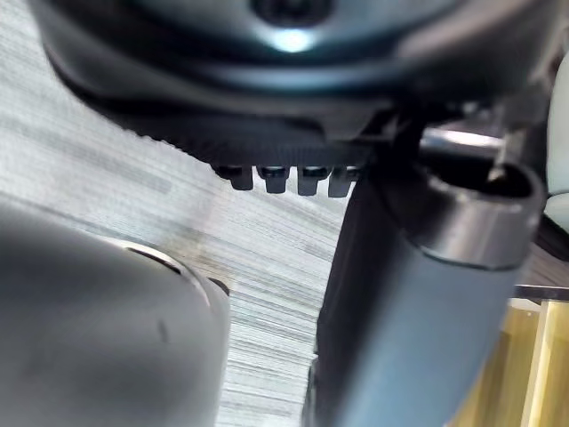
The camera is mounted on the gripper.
| the point at (116, 91) camera range | 4.6 centimeters. |
| the point at (138, 214) camera distance | 46.9 centimeters. |
| depth gap the point at (250, 369) vs the point at (42, 390) | 40.9 centimeters. |
| the point at (79, 331) distance from viewpoint | 15.5 centimeters. |
| larger camera distance the point at (214, 269) or the point at (319, 204) | The point at (319, 204). |
